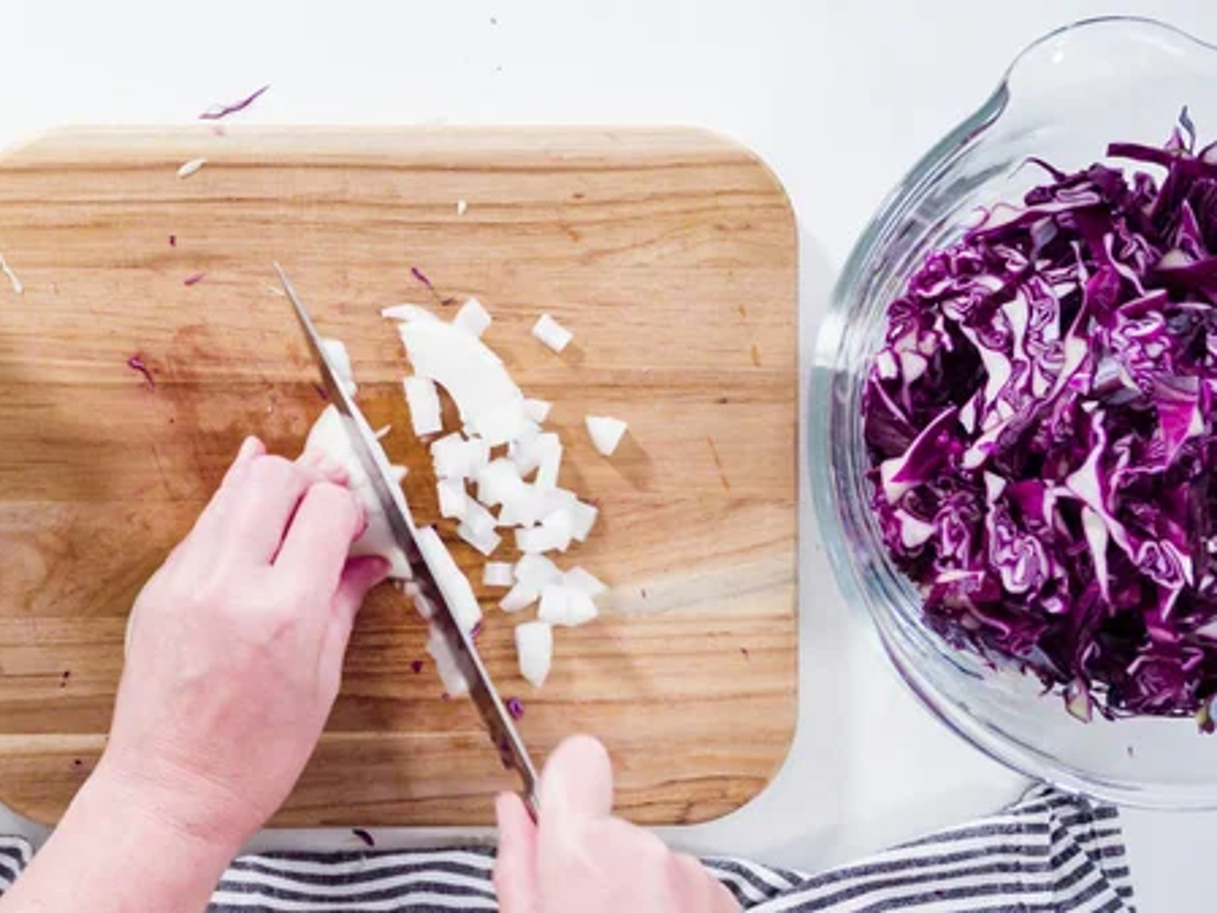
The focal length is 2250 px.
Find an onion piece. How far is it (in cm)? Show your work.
Pixel: (462, 372)
Edge pixels: (410, 321), (519, 429)
Size in the image = √((519 - 410)² + (429 - 321)²) = 153 px
Real size ≈ 5.6 cm
Distance = focal length · real size / size in the image = 2250 · 5.6 / 153 = 82.4 cm
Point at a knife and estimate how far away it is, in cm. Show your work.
Pixel: (421, 567)
Edge pixels: (275, 264), (535, 811)
Size in the image = √((535 - 275)² + (811 - 264)²) = 606 px
Real size ≈ 21.5 cm
Distance = focal length · real size / size in the image = 2250 · 21.5 / 606 = 79.8 cm
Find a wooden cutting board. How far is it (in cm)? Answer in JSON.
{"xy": [245, 372], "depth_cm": 82.8}
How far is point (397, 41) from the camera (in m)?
0.846
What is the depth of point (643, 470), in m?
0.833
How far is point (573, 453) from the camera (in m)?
0.832
